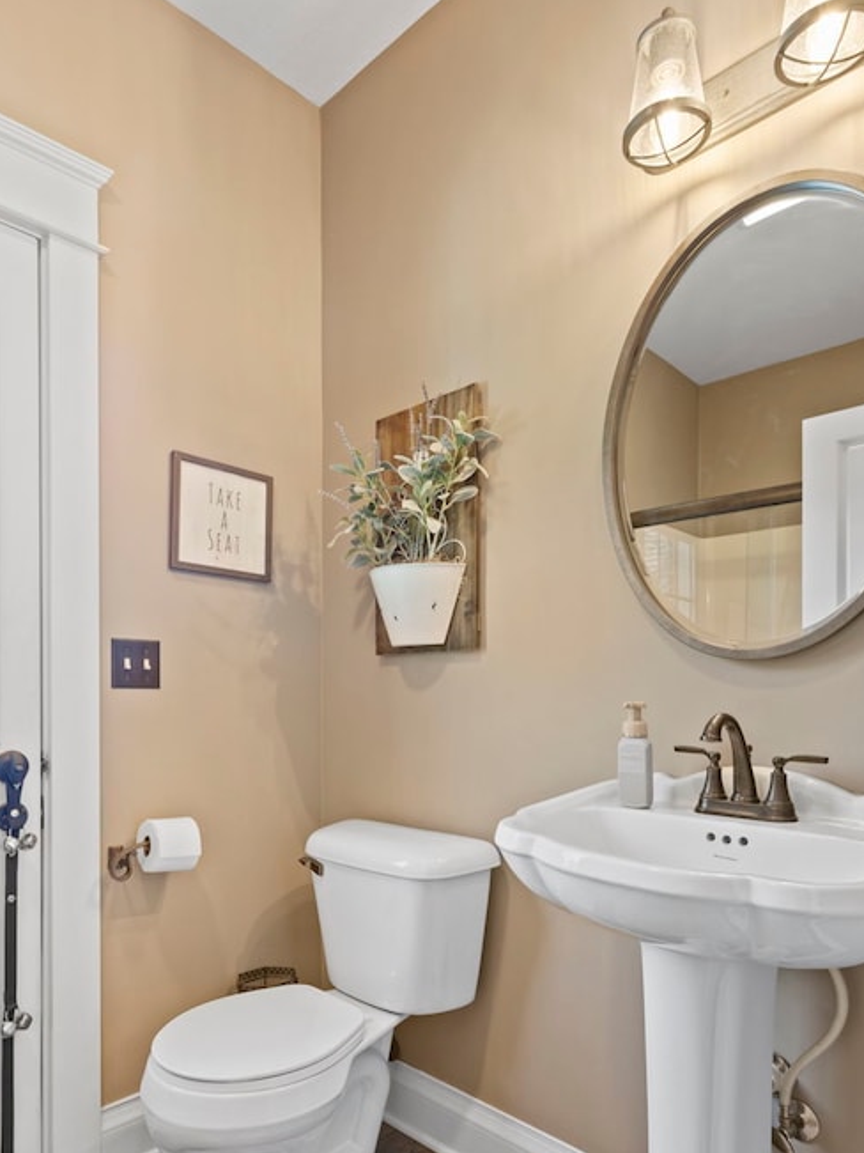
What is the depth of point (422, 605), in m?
1.81
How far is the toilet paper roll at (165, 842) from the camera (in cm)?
176.8
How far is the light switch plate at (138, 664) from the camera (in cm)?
184.6
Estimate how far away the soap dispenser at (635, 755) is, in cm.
140.0
